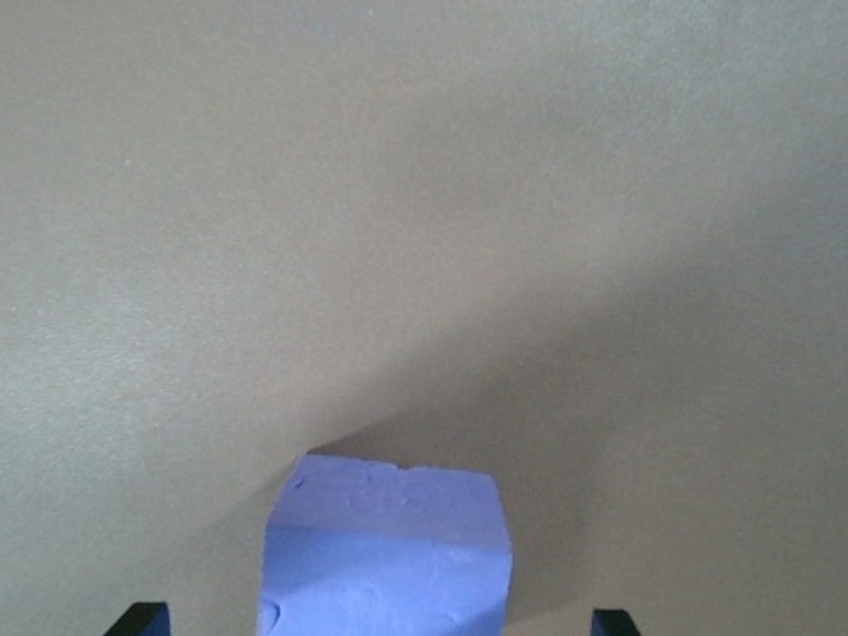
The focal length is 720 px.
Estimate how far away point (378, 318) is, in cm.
21.7
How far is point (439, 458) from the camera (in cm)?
22.6
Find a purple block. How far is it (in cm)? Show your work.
Location: (386, 587)
Endpoints: (263, 594), (503, 620)
Size in pixels = √((503 − 263)² + (620 − 594)²) = 241 px
Actual size ≈ 5.8 cm
Distance from the camera = focal length × actual size ÷ size in pixels = 720 × 5.8 ÷ 241 = 17.3 cm
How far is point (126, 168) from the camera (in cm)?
20.7
